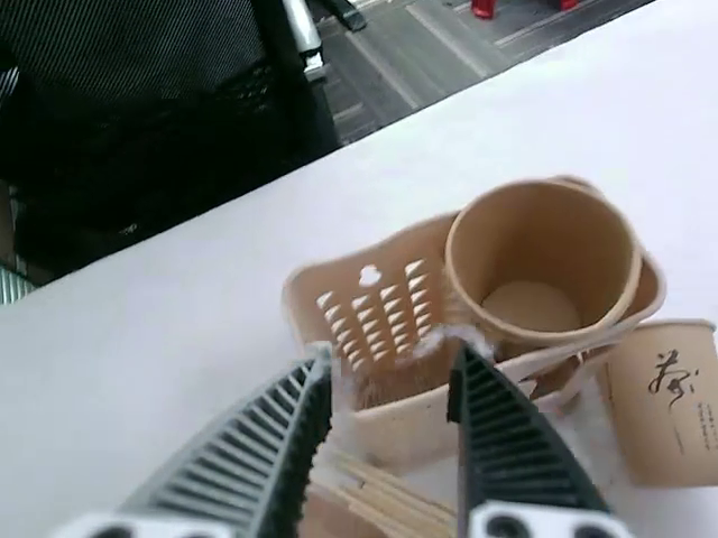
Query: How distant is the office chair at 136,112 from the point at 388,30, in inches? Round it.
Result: 43
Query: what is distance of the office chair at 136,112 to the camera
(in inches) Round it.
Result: 24
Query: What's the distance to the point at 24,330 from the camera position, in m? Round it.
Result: 0.39
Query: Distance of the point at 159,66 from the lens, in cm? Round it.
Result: 58
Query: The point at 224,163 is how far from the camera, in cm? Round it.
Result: 71
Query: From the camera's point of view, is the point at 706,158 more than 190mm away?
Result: Yep
